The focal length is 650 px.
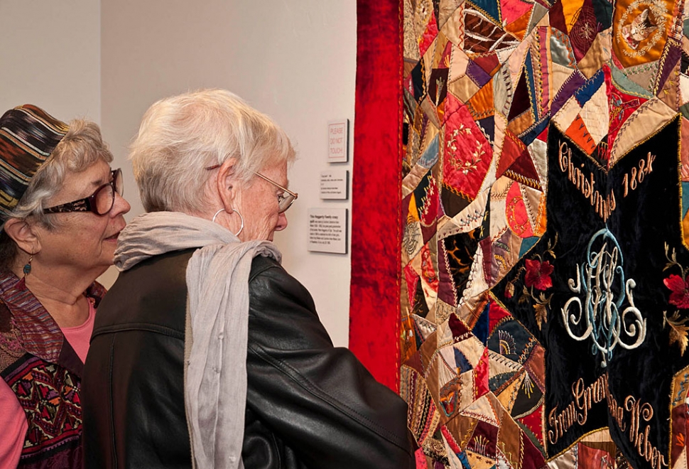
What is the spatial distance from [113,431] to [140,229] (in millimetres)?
379

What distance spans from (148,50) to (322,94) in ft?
4.31

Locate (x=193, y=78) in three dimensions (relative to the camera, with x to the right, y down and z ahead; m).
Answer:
(-0.69, -0.71, 2.96)

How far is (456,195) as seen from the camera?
1.83m

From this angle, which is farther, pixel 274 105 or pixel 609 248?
pixel 274 105

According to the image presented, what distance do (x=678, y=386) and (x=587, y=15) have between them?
2.73ft

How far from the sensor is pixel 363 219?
214 cm

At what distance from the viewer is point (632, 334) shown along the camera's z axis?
1384mm

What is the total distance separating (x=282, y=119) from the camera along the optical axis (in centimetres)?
252

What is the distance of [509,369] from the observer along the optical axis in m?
1.68

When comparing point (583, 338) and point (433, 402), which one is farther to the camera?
point (433, 402)

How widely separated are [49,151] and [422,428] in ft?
4.27

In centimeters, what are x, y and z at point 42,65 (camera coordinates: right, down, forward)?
(-162, -91, 348)

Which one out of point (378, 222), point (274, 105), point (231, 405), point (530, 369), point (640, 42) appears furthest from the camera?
point (274, 105)

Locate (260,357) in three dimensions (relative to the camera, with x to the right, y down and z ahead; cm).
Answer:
(-14, 20, 104)

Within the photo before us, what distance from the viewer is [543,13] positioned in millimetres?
1574

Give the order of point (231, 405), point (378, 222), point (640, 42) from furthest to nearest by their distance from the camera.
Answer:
1. point (378, 222)
2. point (640, 42)
3. point (231, 405)

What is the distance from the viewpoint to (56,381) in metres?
1.58

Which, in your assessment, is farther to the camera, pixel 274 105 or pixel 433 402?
pixel 274 105

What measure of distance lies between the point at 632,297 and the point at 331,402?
0.74 m

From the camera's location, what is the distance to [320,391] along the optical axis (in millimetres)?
1031

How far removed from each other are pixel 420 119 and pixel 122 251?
1036 millimetres

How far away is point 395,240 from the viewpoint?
2.02 meters
